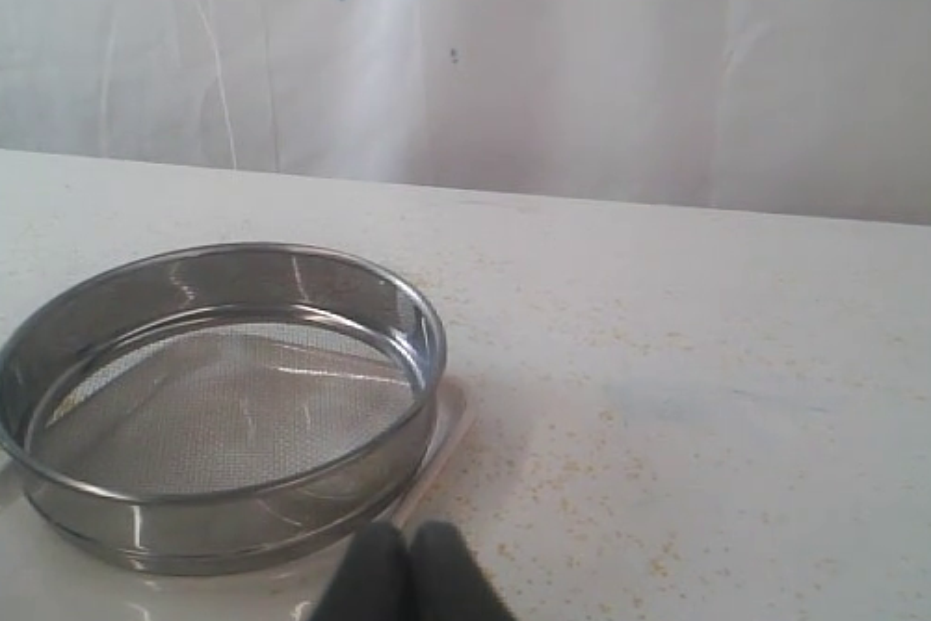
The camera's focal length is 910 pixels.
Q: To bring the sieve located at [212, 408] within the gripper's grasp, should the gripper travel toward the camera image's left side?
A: yes
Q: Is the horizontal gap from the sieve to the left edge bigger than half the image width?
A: no
